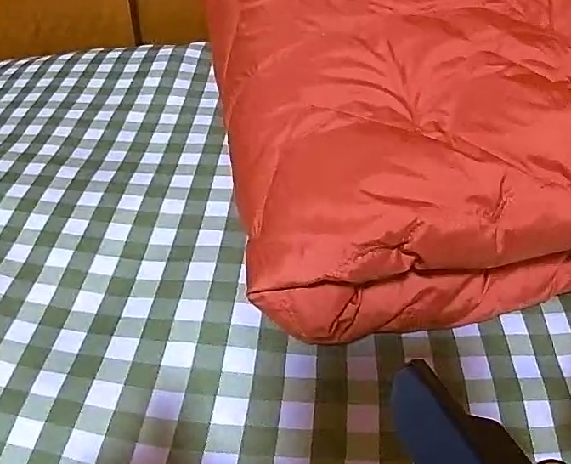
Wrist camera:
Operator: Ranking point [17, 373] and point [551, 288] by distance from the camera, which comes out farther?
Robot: Point [551, 288], it's more distant.
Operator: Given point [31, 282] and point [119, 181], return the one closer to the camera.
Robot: Point [31, 282] is nearer.
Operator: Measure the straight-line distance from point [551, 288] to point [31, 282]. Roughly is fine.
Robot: It's about 12 inches.
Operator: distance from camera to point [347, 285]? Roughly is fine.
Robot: Looks like 9 inches.
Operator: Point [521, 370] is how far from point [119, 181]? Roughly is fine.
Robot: The distance is about 11 inches.
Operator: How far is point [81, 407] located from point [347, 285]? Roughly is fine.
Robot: About 5 inches, straight-line.
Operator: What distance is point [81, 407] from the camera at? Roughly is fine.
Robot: That's 8 inches.
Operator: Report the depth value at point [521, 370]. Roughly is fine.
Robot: Point [521, 370] sits about 10 inches away.
